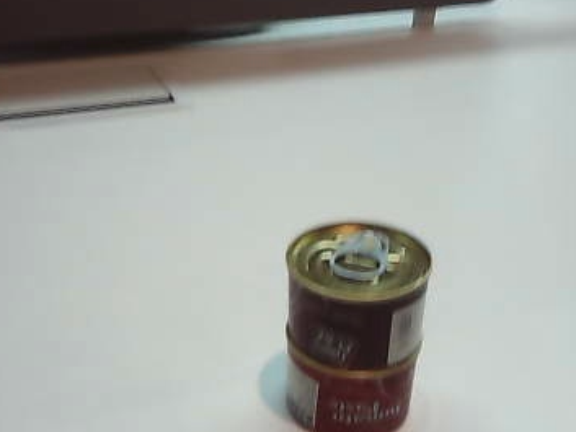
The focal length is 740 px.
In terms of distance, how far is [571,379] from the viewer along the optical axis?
324 millimetres

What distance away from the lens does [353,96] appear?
2.076 feet

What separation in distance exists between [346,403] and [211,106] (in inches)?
14.78

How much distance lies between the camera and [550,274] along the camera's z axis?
1.311ft

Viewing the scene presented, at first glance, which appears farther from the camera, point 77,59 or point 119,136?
point 77,59

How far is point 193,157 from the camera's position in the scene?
1.711 ft

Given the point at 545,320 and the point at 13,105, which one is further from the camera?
the point at 13,105

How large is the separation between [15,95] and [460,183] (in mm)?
366

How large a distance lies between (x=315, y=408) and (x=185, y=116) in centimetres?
35.2

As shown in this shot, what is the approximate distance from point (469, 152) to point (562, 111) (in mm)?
124

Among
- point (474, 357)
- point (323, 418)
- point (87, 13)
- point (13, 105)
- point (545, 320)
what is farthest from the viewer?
point (87, 13)

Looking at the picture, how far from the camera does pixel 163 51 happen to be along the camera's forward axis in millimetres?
730

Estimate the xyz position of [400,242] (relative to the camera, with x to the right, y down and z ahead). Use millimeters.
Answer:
(43, 10, 285)

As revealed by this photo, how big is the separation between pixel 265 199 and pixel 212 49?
0.32m

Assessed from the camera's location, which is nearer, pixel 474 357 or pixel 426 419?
pixel 426 419

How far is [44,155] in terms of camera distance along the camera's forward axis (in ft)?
1.69

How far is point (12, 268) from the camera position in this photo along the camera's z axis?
0.39 metres

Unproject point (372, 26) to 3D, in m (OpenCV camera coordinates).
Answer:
(0.092, -0.204, 0.826)

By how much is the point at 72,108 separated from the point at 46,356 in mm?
310

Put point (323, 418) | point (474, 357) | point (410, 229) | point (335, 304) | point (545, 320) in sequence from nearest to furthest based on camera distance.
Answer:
1. point (335, 304)
2. point (323, 418)
3. point (474, 357)
4. point (545, 320)
5. point (410, 229)

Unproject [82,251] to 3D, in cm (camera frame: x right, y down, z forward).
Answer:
(-11.3, 2.0, 40.8)

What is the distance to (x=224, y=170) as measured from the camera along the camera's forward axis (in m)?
0.50

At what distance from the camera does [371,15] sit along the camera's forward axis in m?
0.87
